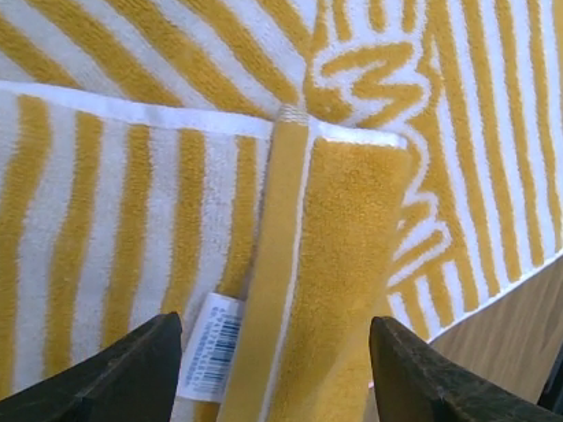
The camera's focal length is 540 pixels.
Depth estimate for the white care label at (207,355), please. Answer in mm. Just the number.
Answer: 168
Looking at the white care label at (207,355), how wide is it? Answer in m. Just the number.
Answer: 0.015
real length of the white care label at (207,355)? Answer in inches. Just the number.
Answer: 1.4
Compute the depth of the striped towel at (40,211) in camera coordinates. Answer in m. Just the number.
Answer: 0.154
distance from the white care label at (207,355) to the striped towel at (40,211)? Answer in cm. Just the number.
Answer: 6.5
